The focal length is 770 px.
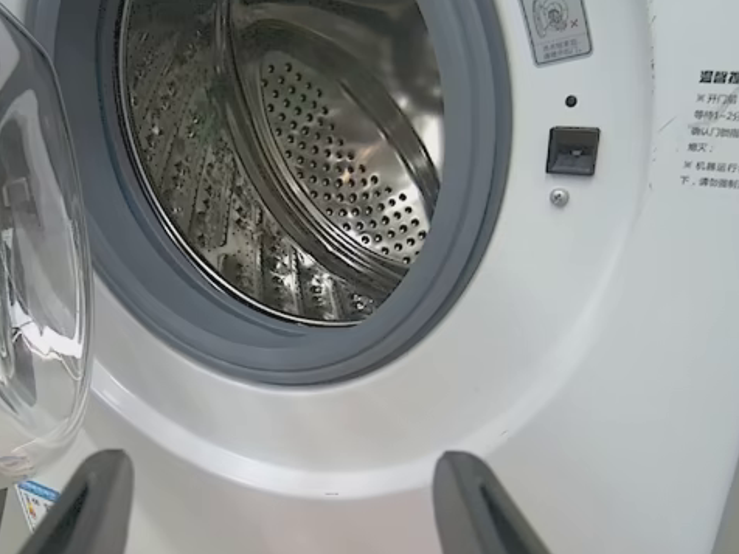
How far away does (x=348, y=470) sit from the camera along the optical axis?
0.509m

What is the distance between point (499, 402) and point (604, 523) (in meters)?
0.084

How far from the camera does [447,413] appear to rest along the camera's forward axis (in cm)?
46.0

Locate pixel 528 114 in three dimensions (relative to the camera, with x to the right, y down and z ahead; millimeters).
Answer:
(72, -76, 380)

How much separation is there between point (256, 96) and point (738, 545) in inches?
24.65

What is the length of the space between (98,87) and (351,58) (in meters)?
0.255

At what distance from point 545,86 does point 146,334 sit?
332 mm

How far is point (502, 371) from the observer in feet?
1.423

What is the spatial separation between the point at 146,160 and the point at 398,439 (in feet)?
0.985

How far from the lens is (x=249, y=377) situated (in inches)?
20.62

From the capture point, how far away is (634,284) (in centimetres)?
36.9

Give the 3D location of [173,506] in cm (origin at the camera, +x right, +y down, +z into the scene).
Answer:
(-16.1, 18.6, 58.6)

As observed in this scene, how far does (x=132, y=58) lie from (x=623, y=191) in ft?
1.225

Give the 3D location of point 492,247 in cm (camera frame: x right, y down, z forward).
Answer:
(6.1, -1.5, 41.3)

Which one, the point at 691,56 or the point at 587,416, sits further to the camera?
the point at 587,416

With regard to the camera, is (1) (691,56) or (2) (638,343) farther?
(2) (638,343)

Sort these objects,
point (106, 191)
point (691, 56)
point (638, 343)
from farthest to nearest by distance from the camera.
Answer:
point (106, 191) → point (638, 343) → point (691, 56)

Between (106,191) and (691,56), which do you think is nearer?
(691,56)

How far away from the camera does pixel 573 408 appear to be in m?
0.401

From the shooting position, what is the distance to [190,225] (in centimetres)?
62.3

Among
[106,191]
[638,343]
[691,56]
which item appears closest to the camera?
[691,56]

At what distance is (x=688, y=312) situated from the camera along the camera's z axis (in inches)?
14.25

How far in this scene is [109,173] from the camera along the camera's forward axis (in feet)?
1.815
